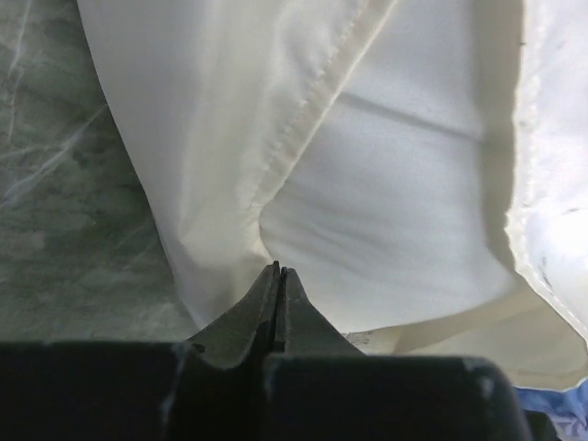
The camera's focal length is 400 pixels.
Q: How far away does the point at (218,71) sit from the point where this was shot?
A: About 124 mm.
Q: Pick the nearer of the point at (19,300) and the point at (90,32).
A: The point at (90,32).
Q: Which sits closer to the camera, the point at (183,52) or the point at (368,366), in this frame?
A: The point at (368,366).
Q: Estimate the distance from the camera to the point at (20,168).
A: About 165 mm.
Q: what's the real distance the point at (19,300) to the point at (368,366)
A: About 202 mm.
Q: Estimate the camera's range to the point at (122,258).
A: About 209 mm.
Q: If you measured straight from the point at (218,71) to the point at (122,258) with a ruler, what would you get?
A: About 126 mm.
